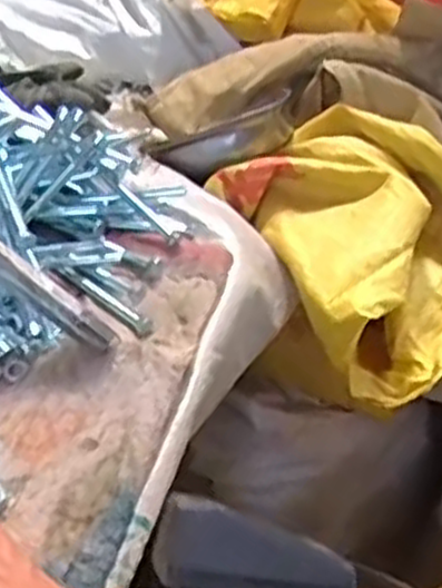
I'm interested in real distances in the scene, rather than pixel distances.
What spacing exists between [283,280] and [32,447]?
8.91 inches

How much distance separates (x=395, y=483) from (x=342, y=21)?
1.519 ft

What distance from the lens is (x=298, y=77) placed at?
2.472 ft

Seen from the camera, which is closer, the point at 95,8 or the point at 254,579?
the point at 254,579

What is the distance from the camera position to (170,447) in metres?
0.449

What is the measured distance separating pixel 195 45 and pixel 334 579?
646 mm

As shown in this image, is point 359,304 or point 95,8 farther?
point 95,8

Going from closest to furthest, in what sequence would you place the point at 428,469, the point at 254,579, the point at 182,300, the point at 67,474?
the point at 254,579 < the point at 67,474 < the point at 182,300 < the point at 428,469

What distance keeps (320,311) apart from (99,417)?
0.563 ft

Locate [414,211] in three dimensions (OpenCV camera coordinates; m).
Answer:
(0.139, -0.060, 0.605)

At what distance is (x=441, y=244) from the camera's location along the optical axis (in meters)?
0.703

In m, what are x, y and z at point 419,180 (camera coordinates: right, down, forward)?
(0.159, -0.091, 0.673)

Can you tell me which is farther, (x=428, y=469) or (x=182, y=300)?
(x=428, y=469)

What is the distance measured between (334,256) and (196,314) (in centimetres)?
11.4

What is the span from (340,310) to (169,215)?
130 mm

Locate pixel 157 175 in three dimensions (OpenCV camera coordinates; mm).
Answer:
(-46, -87, 622)

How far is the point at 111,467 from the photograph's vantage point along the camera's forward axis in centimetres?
42.7

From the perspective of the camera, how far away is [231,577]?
12.15 inches

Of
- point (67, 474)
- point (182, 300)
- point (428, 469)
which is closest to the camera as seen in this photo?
point (67, 474)

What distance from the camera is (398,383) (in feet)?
1.904

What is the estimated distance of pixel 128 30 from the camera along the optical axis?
2.832 feet

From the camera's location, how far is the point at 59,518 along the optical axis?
410 millimetres

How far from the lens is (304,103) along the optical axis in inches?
29.04
